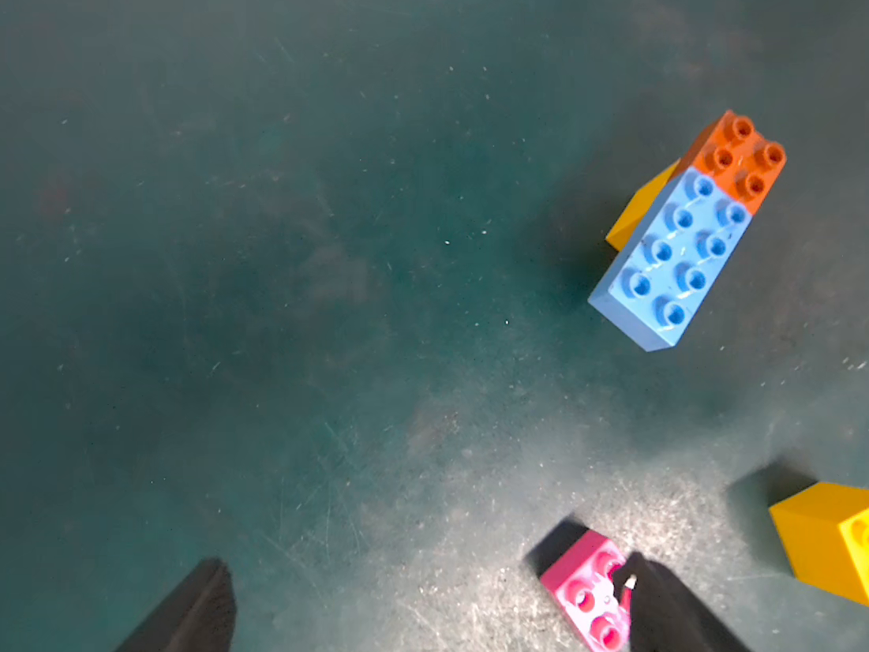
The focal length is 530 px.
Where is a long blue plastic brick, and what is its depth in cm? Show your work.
Location: (664, 271)
Edges: (633, 233), (710, 286)
Size in pixels = √((710 - 633)² + (286 - 233)²) = 93 px
Actual size ≈ 3.3 cm
Distance from the camera = focal length · actual size / size in pixels = 530 · 3.3 / 93 = 18.8 cm
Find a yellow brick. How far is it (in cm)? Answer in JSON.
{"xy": [854, 547], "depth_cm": 20.9}
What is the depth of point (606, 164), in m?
0.268
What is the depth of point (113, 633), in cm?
19.8
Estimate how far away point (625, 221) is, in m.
0.251
